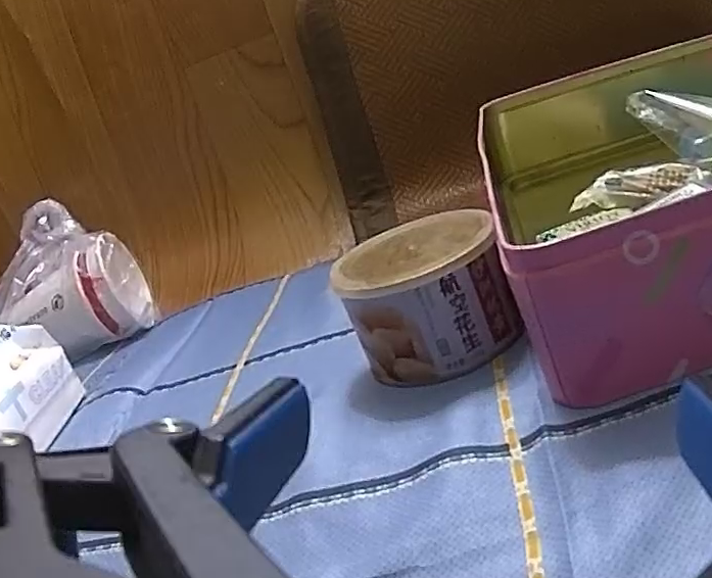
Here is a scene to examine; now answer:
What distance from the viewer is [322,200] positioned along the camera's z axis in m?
0.644

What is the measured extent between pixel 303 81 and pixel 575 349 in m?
0.418

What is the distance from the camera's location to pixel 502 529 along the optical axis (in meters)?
0.237

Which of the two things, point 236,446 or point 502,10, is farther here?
point 502,10

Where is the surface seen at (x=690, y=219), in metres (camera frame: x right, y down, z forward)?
(0.112, -0.023, 0.241)

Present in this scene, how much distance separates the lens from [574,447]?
0.847 ft

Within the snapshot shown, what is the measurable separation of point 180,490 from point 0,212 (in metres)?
0.665

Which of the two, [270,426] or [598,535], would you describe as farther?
[598,535]

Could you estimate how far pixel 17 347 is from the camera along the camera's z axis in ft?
1.473

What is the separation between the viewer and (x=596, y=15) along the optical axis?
21.97 inches

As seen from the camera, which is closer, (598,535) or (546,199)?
(598,535)

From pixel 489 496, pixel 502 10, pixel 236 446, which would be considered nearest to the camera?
pixel 236 446

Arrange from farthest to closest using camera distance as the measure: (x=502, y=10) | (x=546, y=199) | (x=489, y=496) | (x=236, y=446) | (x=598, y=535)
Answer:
(x=502, y=10), (x=546, y=199), (x=489, y=496), (x=598, y=535), (x=236, y=446)

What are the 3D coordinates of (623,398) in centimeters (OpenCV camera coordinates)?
(9.8, 4.2, 27.2)

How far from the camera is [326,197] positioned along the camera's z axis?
2.111 ft

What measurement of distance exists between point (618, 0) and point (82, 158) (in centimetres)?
47.4

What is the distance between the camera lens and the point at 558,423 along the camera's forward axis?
10.82 inches

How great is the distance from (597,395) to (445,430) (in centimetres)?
6.2

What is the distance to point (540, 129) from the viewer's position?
1.666 feet

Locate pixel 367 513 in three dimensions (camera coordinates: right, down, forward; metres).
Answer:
(0.002, 0.081, 0.272)

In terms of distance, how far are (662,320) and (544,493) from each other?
0.246ft

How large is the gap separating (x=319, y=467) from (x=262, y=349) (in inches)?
6.10

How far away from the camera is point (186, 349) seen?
510mm
